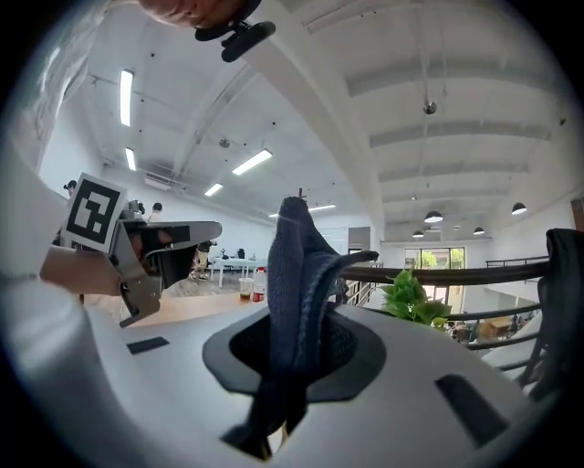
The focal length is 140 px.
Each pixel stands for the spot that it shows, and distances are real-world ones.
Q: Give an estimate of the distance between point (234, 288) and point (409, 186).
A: ~601 cm
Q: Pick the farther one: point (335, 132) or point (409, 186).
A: point (409, 186)
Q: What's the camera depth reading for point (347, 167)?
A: ~157 cm
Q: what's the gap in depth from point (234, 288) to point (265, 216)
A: ~311 cm
